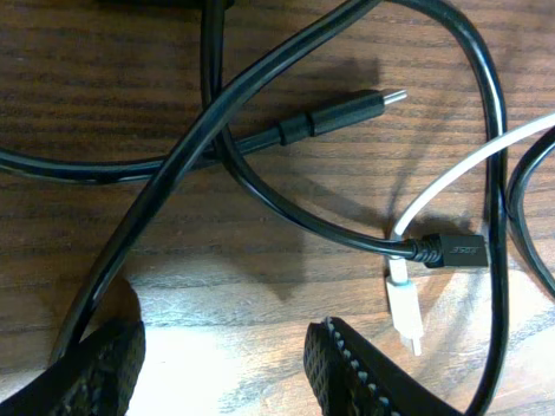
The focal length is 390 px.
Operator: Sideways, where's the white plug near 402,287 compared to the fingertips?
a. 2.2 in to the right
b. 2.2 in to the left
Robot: a. 2.2 in to the right
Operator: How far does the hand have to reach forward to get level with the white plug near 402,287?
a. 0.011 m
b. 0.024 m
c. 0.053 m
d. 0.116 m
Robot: b. 0.024 m
